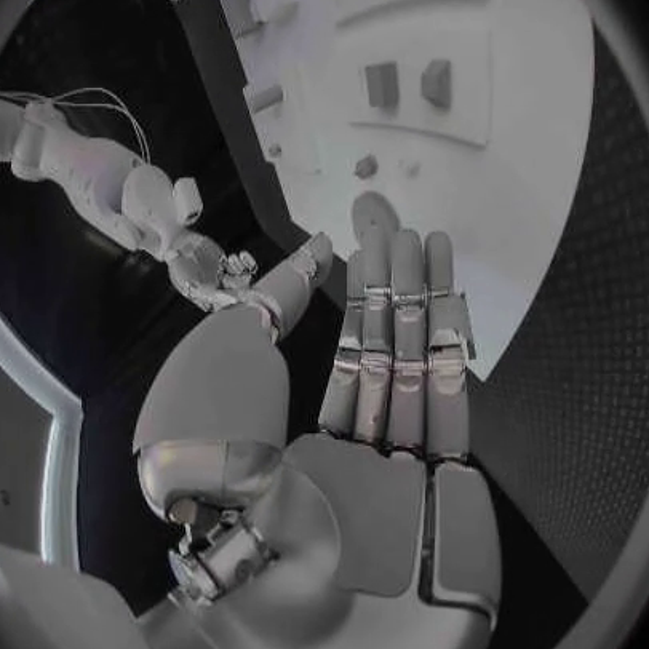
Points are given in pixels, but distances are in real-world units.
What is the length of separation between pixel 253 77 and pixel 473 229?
0.309 metres

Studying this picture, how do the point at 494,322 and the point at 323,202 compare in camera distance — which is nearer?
the point at 494,322

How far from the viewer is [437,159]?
0.384ft

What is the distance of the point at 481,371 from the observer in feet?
0.601

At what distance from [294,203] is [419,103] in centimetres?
27.9

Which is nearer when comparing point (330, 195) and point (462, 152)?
point (462, 152)

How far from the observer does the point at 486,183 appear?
9.8 centimetres

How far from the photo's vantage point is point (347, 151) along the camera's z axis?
0.584 ft

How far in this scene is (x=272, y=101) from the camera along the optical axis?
180 millimetres

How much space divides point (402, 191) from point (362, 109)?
61 mm

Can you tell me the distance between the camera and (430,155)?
0.119 metres

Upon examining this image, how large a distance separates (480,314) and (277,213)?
44.2 cm

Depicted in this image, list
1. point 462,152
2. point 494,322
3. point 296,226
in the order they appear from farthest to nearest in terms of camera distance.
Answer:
point 296,226
point 494,322
point 462,152

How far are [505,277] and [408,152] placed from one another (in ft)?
0.318

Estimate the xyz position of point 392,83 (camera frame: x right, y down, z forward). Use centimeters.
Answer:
(4.3, -11.4, 9.7)

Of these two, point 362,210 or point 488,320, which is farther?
point 362,210

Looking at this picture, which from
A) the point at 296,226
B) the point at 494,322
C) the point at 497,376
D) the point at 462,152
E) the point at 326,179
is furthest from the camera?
the point at 296,226

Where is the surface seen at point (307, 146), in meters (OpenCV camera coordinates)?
(-0.017, -0.162, 0.216)

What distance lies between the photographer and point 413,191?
149mm

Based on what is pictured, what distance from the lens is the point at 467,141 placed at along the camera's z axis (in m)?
0.093

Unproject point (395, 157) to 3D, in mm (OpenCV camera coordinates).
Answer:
(55, -100, 143)

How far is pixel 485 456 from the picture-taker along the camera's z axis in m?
0.248

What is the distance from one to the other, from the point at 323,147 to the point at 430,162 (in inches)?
4.82
